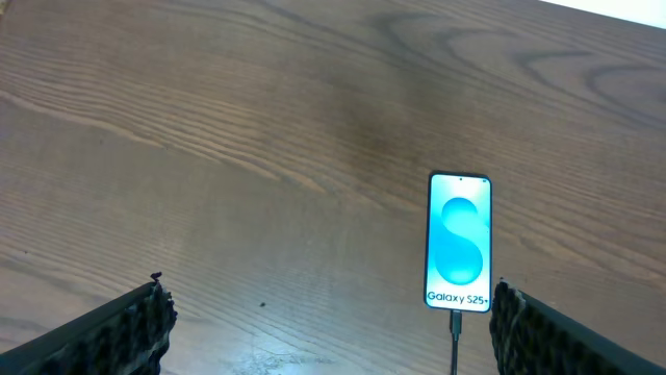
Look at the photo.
### Hey, how wide's the phone at (459, 241) (inches)?
3.0

### what depth is the phone at (459, 241) at
Report lengths in inches.
15.6

### I'm curious how long the phone at (459, 241) is. Report lengths in inches.
6.3

